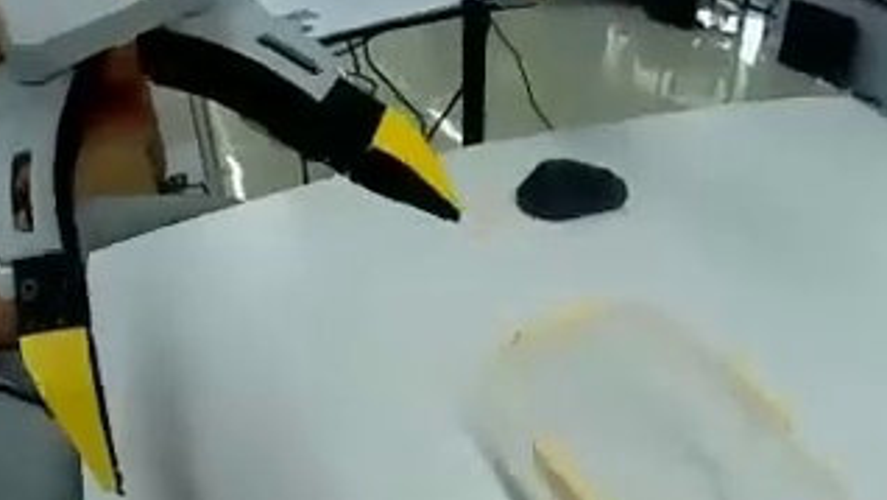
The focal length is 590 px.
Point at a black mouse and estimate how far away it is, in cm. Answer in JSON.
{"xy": [567, 188], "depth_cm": 50.2}
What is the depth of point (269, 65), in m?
0.194
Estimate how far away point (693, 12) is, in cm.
421.8
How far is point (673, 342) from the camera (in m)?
0.382
